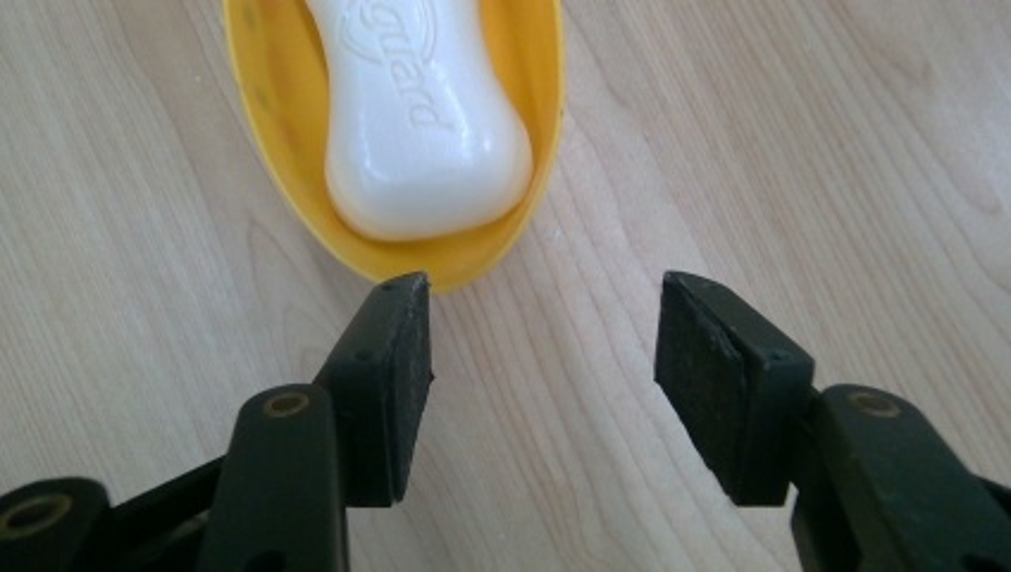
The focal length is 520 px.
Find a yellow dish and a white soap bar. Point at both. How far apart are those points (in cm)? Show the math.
Yellow dish: at (280, 65), depth ≈ 13.1 cm
White soap bar: at (430, 163), depth ≈ 11.9 cm
Difference in the image plane ≈ 4.9 cm
Depth difference = 13.1 − 11.9 = 1.2 cm
Distance = √(difference in the image plane² + depth difference²) = √(4.9² + 1.2²) = 5.0 cm
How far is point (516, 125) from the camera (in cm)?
12.5
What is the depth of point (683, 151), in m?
0.174
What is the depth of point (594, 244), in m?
0.173
